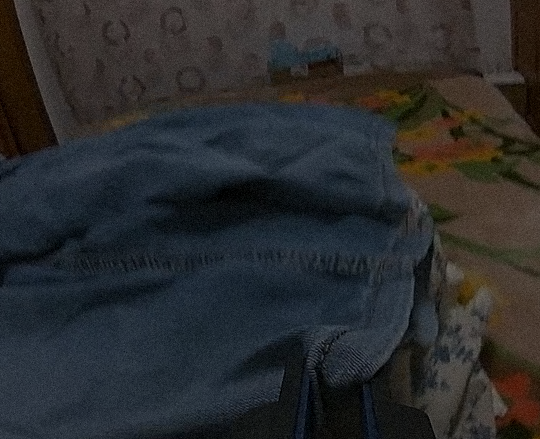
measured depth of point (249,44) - 7 ft
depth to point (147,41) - 7 ft
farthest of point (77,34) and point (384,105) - Point (77,34)
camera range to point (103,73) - 7 ft
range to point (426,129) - 3 ft
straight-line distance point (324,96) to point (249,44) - 3 ft
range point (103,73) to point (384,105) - 5 ft
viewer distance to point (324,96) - 5 ft
